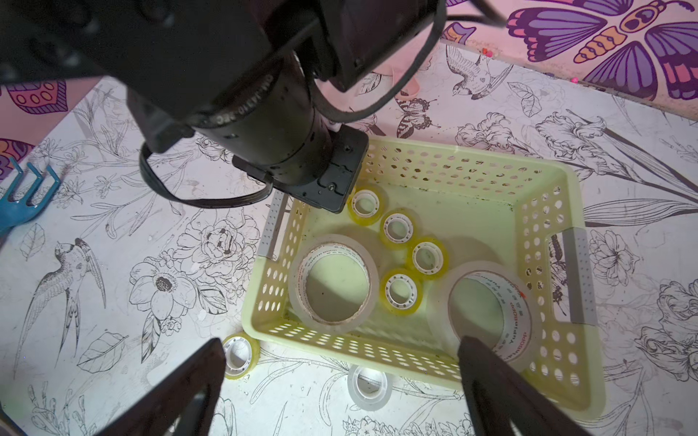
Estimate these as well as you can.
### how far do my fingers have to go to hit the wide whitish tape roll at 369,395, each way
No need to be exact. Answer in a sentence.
That's 3 cm to the right, 18 cm down and 9 cm forward.

